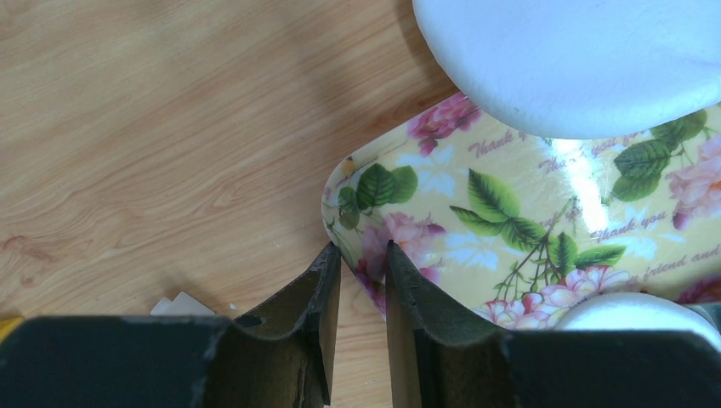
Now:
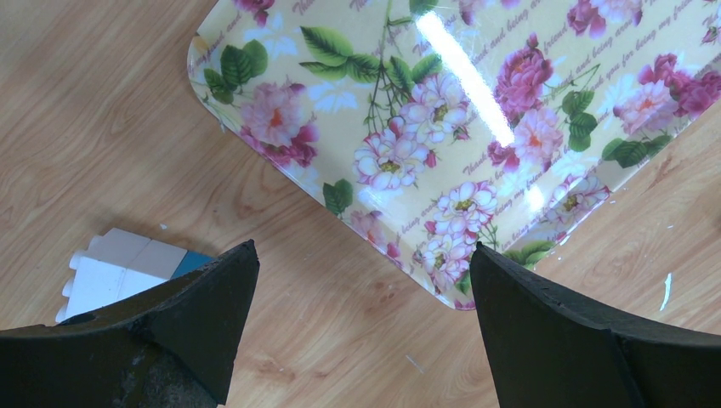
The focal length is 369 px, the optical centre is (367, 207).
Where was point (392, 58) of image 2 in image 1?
[562, 234]
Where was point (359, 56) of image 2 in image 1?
[523, 220]
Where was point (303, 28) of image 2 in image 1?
[472, 171]
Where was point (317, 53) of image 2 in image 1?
[476, 202]
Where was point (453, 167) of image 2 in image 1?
hidden
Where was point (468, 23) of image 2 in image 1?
[678, 227]
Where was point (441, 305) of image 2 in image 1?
out of view
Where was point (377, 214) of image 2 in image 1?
hidden
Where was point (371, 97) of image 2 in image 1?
[516, 265]
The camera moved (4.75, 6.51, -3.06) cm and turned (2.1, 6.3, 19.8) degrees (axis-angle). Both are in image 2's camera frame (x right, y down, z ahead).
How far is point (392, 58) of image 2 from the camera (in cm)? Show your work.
Same point in image 1: (562, 234)
Lens distortion: small
Corrected for the turn = (562, 234) rotated by (-2.1, -6.3, -19.8) degrees = (513, 188)
Shift in y = 188 − 58 = 130 px
Pixels from centre = 188 − 207 = -19 px
Depth = (focal length × move down − pixels from centre × move ahead) ÷ shift = (369 × 6.51 − (-19) × (-3.06)) ÷ 130 = (2402.19 − 58.14) ÷ 130 = 2344.05 ÷ 130 = 18.0 cm
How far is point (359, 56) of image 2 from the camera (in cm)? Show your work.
Same point in image 1: (523, 220)
Lens distortion: small
Corrected for the turn = (523, 220) rotated by (-2.1, -6.3, -19.8) degrees = (475, 188)
Shift in y = 188 − 56 = 132 px
Pixels from centre = 188 − 207 = -19 px
Depth = (focal length × move down − pixels from centre × move ahead) ÷ shift = (369 × 6.51 − (-19) × (-3.06)) ÷ 132 = (2402.19 − 58.14) ÷ 132 = 2344.05 ÷ 132 = 17.8 cm
